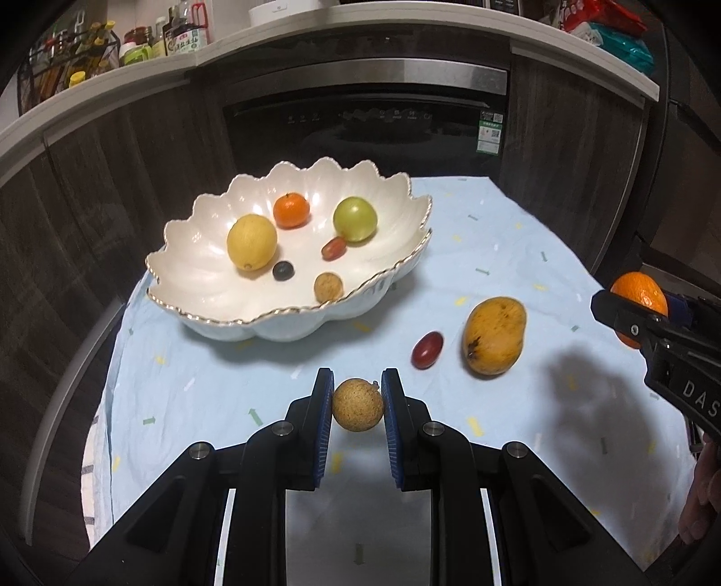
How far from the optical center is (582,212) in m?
0.424

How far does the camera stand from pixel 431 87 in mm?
361

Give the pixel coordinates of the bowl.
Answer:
(396,275)

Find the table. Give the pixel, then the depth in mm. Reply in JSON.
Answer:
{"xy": [518, 252], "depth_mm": 280}

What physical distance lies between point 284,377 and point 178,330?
130mm

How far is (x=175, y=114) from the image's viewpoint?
1.230ft

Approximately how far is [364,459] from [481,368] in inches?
3.92

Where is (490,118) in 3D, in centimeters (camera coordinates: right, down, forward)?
(23.7, -33.4, 36.7)

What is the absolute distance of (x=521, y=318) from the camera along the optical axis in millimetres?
188

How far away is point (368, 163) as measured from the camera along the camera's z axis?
0.310 m

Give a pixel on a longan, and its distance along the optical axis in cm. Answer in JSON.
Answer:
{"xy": [358, 404], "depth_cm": 10.4}

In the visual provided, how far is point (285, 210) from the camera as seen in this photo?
31.0 centimetres

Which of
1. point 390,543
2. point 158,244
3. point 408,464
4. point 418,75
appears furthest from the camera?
point 158,244

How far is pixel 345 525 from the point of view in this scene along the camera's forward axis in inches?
4.91

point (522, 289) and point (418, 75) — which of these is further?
point (418, 75)

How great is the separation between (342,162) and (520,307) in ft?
1.538

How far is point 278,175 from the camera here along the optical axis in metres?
0.338

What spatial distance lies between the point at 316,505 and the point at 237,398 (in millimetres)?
99

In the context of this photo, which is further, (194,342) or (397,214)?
(397,214)

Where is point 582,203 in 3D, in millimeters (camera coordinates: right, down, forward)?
(477, -216, 411)
